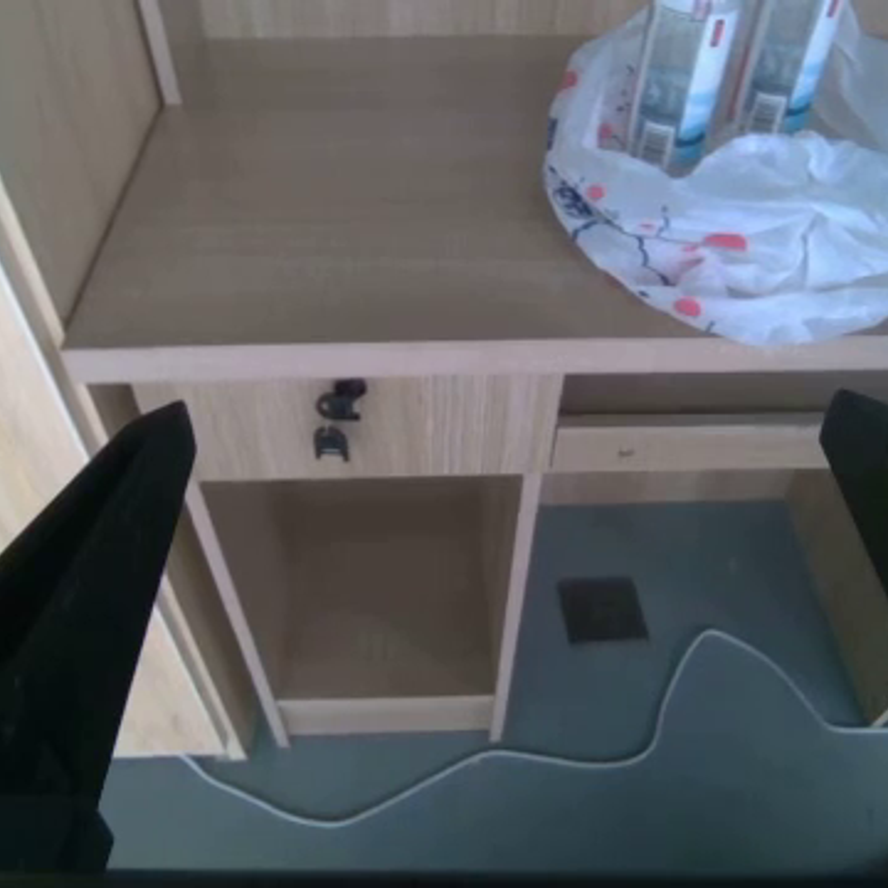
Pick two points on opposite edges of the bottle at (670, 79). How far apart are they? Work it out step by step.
Physical size ≈ 5.4 cm
Endpoints: (638, 71), (719, 91)
Size in pixels = √((719 − 638)² + (91 − 71)²) = 83 px
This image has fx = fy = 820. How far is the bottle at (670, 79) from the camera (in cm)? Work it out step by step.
Depth = focal length × physical size ÷ size in pixels = 820 × 5.4 ÷ 83 = 53.3 cm
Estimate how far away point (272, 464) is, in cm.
59.3
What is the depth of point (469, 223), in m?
0.58
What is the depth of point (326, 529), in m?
1.07
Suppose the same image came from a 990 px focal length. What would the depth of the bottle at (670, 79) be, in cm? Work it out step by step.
Depth = focal length × physical size ÷ size in pixels = 990 × 5.4 ÷ 83 = 64.4 cm
